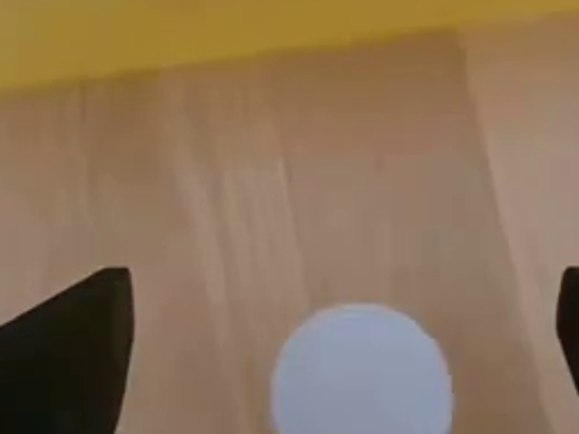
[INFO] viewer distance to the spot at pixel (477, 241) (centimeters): 17.4
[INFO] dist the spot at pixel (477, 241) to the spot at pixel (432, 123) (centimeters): 3.0
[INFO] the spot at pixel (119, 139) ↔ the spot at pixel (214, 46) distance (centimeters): 3.3
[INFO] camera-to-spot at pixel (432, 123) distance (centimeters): 17.8
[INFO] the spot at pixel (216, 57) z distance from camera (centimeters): 17.6
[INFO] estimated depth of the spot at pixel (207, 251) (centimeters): 17.4
